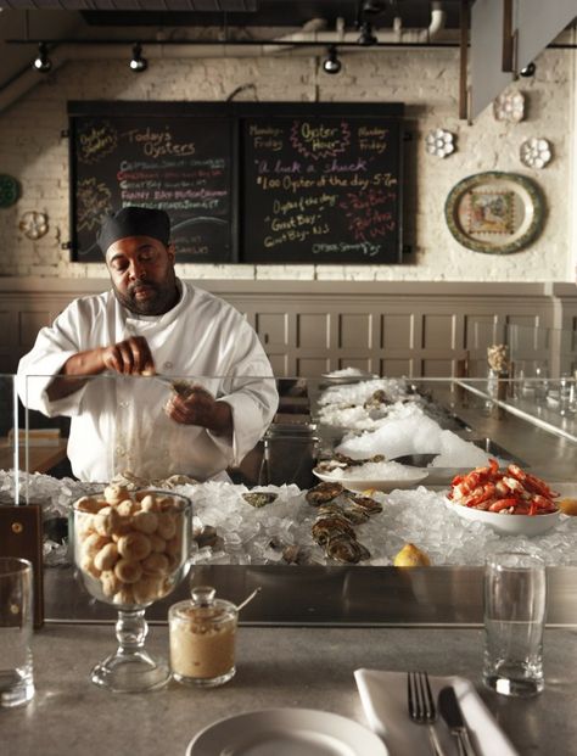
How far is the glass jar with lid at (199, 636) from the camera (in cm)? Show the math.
Opposite edges: (203, 586), (204, 686)
Actual size ≈ 11.7 cm
Size in the image = √((204 - 203)² + (686 - 586)²) = 100 px
Focal length ≈ 860 px
Distance = focal length × actual size / size in the image = 860 × 11.7 / 100 = 100.6 cm
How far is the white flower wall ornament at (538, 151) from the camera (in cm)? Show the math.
Opposite edges: (519, 153), (554, 153)
Actual size ≈ 27.0 cm
Size in the image = 554 - 519 = 35 px
Distance = focal length × actual size / size in the image = 860 × 27.0 / 35 = 663.4 cm
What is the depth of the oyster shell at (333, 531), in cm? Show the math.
Opposite edges: (311, 534), (353, 526)
Actual size ≈ 6.7 cm
Size in the image = √((353 - 311)² + (534 - 526)²) = 43 px
Distance = focal length × actual size / size in the image = 860 × 6.7 / 43 = 134.0 cm
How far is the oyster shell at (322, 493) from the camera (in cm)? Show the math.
Opposite edges: (308, 503), (341, 484)
Actual size ≈ 6.5 cm
Size in the image = √((341 - 308)² + (503 - 484)²) = 38 px
Distance = focal length × actual size / size in the image = 860 × 6.5 / 38 = 147.1 cm
